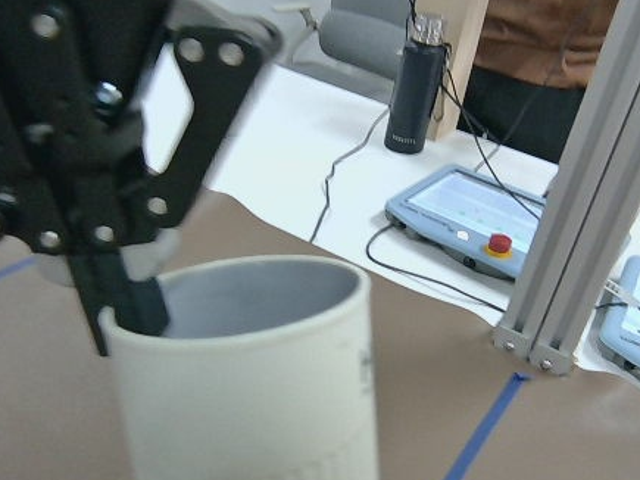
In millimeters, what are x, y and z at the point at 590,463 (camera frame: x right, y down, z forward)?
(195, 160, 476)

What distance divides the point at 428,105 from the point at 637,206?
69.9 cm

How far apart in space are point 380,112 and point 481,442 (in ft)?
3.067

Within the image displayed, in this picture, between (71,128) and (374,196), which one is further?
(374,196)

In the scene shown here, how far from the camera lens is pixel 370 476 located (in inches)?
7.75

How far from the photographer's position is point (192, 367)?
0.541 ft

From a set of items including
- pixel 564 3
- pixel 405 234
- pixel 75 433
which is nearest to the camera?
pixel 75 433

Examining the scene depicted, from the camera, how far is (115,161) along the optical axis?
0.180 m

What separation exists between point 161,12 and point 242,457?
0.110 meters

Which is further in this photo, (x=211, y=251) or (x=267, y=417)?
(x=211, y=251)

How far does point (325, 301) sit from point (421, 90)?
0.952m

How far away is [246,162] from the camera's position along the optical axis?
3.482 feet

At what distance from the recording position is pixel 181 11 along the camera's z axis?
0.165 meters

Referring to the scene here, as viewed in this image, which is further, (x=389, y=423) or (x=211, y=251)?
(x=211, y=251)

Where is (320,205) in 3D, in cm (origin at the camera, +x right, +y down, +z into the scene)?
(0.0, -4.9, 97.1)

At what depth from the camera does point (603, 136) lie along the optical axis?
1.502ft

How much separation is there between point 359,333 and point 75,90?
0.308 ft

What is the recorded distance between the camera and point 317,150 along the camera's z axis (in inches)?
44.74

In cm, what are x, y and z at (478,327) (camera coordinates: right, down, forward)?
(14.0, 7.7, 59.0)

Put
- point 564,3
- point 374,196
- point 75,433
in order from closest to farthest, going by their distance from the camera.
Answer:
point 75,433 → point 374,196 → point 564,3

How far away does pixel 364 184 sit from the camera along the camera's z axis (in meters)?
1.050

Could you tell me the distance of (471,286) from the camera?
2.746ft

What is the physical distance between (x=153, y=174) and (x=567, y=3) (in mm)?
1394
